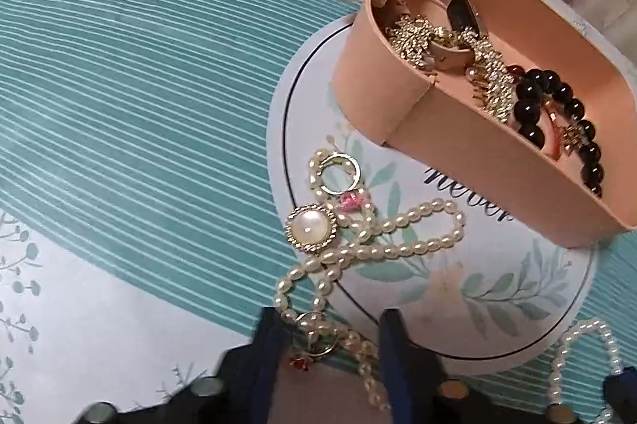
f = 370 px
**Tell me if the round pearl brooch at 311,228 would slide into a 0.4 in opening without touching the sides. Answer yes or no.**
no

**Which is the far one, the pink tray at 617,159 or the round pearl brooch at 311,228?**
The more distant is the pink tray.

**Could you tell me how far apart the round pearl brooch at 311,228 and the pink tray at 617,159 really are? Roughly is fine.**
Around 19 cm.

